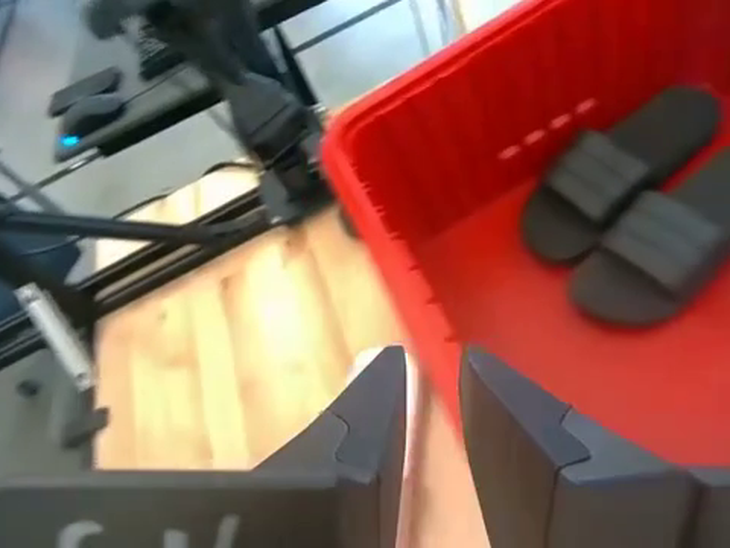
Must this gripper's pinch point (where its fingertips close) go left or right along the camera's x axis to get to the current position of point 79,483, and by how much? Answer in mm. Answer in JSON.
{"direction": "left", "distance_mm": 37}

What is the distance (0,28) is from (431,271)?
232.19 inches

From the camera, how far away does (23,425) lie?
191.5 cm

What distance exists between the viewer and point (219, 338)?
0.64 metres

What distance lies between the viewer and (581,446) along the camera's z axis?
0.203 ft

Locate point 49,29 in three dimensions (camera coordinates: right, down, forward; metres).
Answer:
(-2.638, -2.049, 4.271)

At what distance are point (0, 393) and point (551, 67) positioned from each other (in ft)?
7.84

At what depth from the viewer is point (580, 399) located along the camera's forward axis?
1.431 ft

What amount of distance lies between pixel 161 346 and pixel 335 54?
2119 mm

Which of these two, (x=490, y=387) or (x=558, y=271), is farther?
(x=558, y=271)

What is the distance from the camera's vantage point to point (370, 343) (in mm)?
555

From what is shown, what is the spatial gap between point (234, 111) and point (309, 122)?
9.6 centimetres

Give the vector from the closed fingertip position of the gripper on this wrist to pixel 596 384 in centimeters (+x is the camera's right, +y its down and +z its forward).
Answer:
(19.5, 8.1, 32.9)

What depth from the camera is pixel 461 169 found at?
527 mm

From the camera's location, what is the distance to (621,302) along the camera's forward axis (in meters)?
0.44

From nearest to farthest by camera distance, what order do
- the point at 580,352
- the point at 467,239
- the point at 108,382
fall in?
the point at 580,352, the point at 467,239, the point at 108,382

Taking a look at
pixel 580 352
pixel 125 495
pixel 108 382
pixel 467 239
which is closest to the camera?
pixel 125 495

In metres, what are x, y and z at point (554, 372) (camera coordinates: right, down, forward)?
(0.180, 0.093, 0.458)

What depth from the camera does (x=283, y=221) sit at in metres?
0.69

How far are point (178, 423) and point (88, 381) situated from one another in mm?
174

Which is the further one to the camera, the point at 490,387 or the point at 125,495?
the point at 490,387

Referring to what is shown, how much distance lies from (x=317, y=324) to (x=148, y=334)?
256 millimetres

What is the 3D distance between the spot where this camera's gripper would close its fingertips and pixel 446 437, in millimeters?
391

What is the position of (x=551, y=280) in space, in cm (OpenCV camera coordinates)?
(19.5, 0.7, 50.5)

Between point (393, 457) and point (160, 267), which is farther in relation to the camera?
point (160, 267)

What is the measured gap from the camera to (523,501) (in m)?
0.07

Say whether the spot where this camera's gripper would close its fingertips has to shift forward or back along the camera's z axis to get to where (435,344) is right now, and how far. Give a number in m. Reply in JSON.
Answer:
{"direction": "forward", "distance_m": 0.196}
